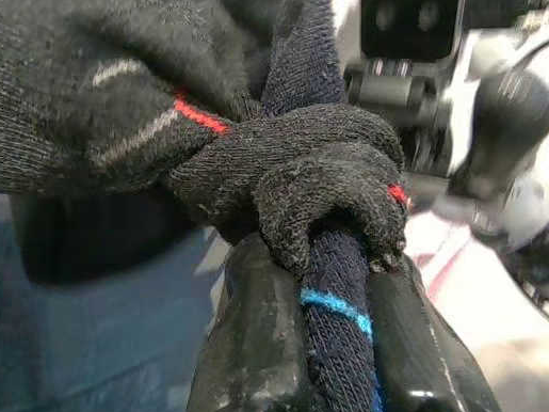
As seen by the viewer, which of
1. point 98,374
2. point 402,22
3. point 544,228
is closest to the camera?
point 402,22

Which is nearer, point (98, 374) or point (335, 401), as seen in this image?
point (335, 401)

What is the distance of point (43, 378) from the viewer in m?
0.383

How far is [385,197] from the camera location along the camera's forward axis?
71mm

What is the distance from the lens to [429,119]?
0.172 m

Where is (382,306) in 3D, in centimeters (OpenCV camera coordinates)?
(1.6, 1.5, 6.7)

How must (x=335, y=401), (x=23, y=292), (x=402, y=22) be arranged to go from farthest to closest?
1. (x=23, y=292)
2. (x=402, y=22)
3. (x=335, y=401)

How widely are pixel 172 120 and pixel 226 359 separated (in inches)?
2.15

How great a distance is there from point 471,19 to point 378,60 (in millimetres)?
40

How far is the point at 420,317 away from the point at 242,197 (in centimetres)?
4.1

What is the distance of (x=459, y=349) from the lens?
64mm

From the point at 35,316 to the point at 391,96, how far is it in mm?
323

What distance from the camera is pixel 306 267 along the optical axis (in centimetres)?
7.0

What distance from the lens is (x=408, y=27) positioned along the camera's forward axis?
0.545 feet

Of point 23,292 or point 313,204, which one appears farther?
point 23,292

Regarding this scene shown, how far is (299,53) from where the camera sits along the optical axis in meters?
0.110

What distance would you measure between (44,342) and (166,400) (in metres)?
0.256

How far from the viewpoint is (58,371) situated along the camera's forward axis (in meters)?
0.393

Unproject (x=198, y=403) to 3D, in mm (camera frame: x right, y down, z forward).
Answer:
(-11, 28, 61)

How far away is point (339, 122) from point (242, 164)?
2.2 centimetres

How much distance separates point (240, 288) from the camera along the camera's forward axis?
7.1 centimetres

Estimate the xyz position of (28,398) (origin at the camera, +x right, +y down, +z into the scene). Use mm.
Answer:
(-214, 168, 380)

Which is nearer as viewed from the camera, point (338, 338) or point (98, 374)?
point (338, 338)
